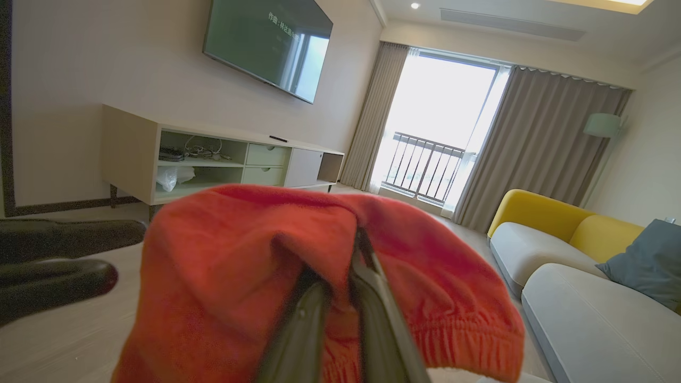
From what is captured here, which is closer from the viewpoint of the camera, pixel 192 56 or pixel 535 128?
pixel 192 56

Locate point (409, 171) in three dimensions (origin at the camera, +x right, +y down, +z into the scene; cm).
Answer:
(96.2, -28.3, 363.8)

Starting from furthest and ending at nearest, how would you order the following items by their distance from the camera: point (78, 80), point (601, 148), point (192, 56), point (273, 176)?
point (601, 148), point (273, 176), point (192, 56), point (78, 80)

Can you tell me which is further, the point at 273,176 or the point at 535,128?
the point at 535,128

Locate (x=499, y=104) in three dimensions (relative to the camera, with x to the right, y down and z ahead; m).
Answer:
(1.867, -1.019, 3.064)

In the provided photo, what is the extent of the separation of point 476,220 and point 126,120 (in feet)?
11.098

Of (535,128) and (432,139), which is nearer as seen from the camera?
(535,128)

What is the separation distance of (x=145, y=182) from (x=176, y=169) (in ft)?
0.632

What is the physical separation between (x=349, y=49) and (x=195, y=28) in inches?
73.12

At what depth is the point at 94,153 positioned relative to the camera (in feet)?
4.014

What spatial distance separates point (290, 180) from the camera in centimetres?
201.7

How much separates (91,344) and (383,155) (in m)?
3.378

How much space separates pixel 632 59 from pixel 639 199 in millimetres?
1504

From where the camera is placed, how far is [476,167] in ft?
10.428

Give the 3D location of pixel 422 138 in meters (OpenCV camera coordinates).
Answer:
(1.104, -0.711, 3.552)

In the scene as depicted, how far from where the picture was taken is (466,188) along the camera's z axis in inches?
127.12

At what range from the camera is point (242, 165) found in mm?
1569

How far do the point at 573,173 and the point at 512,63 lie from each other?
1383 millimetres

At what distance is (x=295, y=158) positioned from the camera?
198.7cm

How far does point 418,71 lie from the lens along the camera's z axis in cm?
351.5

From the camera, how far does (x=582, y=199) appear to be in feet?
9.231

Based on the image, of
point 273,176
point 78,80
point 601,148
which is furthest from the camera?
point 601,148

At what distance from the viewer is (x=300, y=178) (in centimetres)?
214.9
